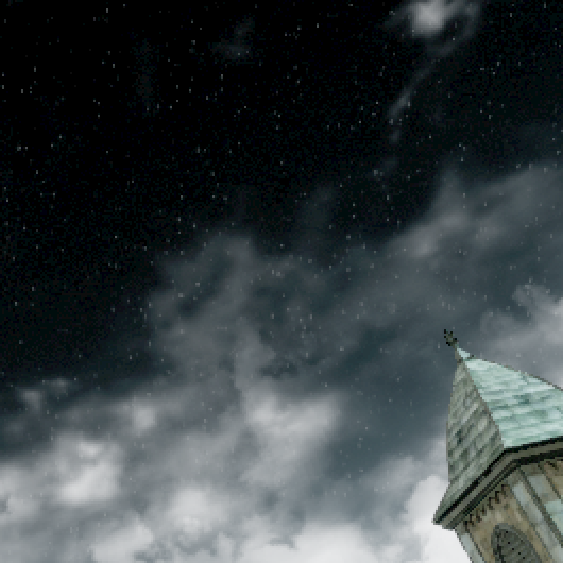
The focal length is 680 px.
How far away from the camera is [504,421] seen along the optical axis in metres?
23.9

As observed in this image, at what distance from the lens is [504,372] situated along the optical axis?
26662mm

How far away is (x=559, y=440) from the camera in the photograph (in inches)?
900

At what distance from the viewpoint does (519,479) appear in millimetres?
22110

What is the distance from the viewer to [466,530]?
24.8m

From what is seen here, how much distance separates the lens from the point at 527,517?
21.9 metres

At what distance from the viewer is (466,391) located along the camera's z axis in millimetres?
26271

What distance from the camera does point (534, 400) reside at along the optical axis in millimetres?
25132
